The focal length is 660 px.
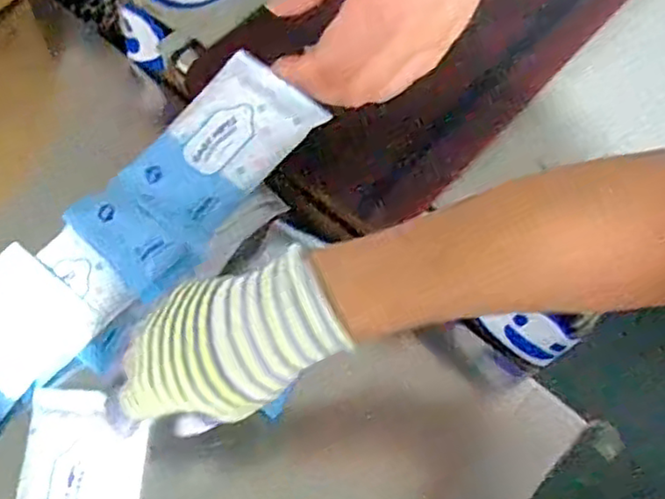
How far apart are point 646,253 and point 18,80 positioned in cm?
58.2

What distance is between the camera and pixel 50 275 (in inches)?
17.77

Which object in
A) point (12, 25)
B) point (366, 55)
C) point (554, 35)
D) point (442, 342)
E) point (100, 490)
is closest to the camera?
point (366, 55)

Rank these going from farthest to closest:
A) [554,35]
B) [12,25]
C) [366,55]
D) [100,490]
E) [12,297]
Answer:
[554,35]
[12,25]
[12,297]
[100,490]
[366,55]

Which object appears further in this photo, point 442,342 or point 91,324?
point 442,342

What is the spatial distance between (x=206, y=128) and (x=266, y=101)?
0.149ft

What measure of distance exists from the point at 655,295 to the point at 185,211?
26.9cm

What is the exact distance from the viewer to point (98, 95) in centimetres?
66.1

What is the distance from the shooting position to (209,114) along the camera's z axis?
0.465m

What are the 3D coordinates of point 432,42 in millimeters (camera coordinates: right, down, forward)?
(51, -109, 375)

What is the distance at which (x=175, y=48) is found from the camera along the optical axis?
1.690 feet

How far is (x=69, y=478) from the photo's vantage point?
40.2cm

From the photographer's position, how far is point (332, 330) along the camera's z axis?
0.366 m

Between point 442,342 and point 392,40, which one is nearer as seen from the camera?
point 392,40

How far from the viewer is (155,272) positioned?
0.430 meters

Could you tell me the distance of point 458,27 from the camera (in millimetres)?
379

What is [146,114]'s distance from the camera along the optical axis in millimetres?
662

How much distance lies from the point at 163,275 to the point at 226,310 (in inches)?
3.39

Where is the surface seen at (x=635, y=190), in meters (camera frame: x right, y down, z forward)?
(0.133, -0.025, 0.329)

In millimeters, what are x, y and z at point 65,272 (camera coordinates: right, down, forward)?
(-194, 16, 457)

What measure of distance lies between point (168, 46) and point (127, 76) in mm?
163

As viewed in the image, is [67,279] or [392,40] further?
[67,279]

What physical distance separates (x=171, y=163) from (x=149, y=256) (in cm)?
6.7
